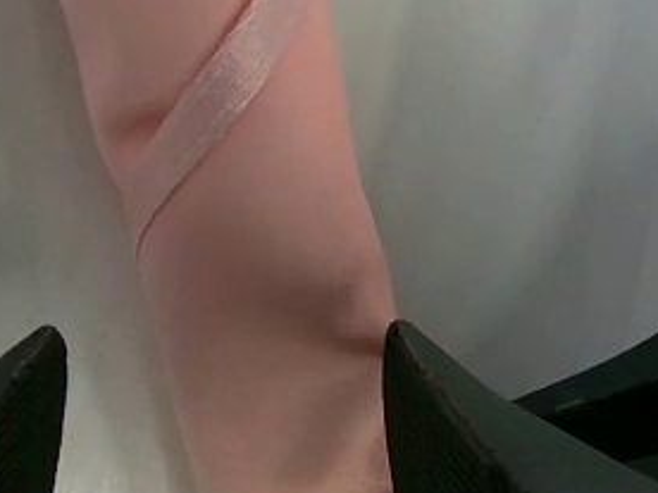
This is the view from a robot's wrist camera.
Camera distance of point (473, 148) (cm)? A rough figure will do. 20 cm.
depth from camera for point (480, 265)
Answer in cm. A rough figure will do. 21 cm.
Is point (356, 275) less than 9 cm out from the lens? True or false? False.
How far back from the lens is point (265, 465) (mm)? 163 mm.
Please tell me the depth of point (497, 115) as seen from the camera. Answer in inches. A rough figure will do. 8 in.
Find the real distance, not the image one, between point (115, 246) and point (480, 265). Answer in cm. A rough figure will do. 8 cm.
